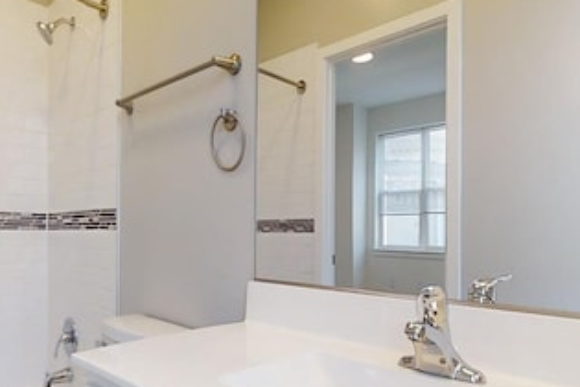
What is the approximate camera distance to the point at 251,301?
126cm

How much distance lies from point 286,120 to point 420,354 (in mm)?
698

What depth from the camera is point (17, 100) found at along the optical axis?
2152mm

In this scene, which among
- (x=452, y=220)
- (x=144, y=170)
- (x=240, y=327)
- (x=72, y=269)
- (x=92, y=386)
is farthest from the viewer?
(x=72, y=269)

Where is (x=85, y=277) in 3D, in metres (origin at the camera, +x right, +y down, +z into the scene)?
(-0.91, 0.37, 1.96)

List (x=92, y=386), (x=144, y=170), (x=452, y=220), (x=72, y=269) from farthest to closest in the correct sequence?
(x=72, y=269), (x=144, y=170), (x=452, y=220), (x=92, y=386)

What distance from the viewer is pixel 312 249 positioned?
1.21 m

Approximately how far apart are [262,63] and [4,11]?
1585 mm

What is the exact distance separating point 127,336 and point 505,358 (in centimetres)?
105

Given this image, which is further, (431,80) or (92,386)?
(431,80)

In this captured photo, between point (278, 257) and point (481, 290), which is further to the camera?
point (278, 257)

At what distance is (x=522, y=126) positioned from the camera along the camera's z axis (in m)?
0.94

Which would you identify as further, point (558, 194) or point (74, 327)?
point (74, 327)

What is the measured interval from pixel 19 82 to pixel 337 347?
79.4 inches

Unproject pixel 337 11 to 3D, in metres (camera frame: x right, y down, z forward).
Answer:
(0.10, -0.44, 1.25)

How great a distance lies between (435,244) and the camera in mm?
1018

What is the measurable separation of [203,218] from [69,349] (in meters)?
1.09

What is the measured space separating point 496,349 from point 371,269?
1.00 ft

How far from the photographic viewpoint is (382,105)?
1.13 m

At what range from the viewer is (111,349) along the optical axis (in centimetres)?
87

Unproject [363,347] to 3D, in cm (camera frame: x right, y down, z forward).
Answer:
(15, 33, 102)

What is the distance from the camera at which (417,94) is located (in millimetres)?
1062

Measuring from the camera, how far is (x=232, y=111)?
4.58 ft
